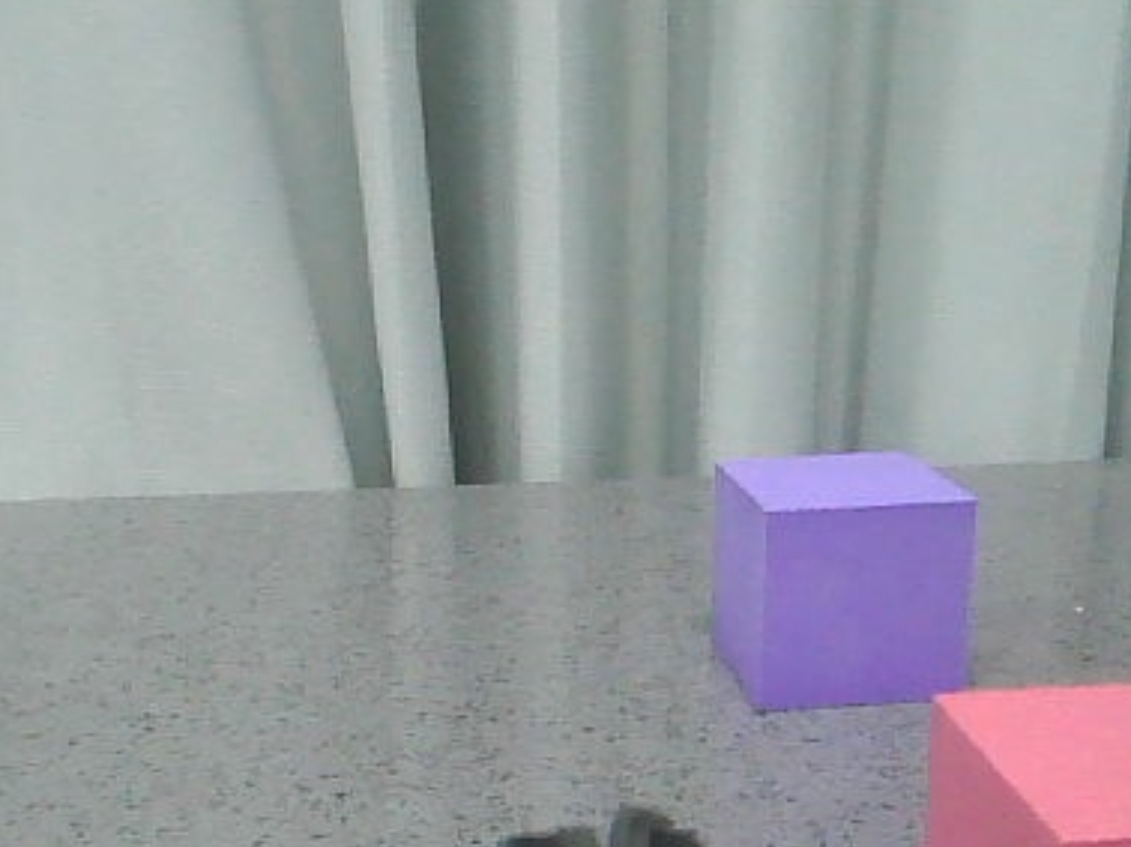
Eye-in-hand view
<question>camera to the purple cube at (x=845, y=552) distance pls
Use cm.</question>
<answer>The purple cube at (x=845, y=552) has a depth from the camera of 40.1 centimeters.</answer>
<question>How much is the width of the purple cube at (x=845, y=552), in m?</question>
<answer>The purple cube at (x=845, y=552) measures 0.076 meters across.</answer>
